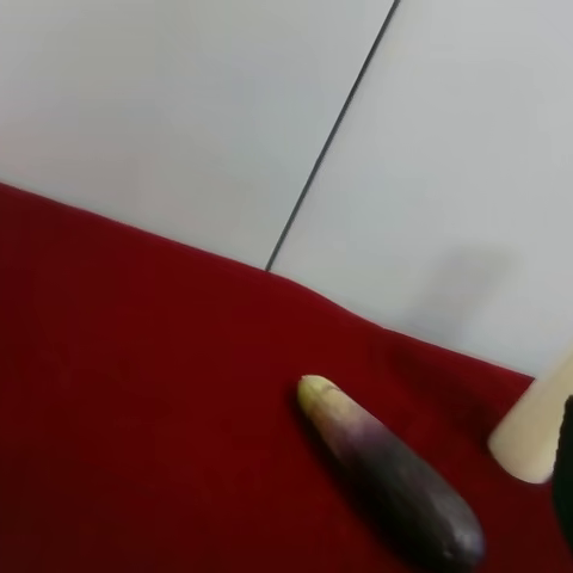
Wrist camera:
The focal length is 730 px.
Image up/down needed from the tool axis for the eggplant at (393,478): Down
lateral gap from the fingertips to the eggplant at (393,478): Right: 0.09 meters
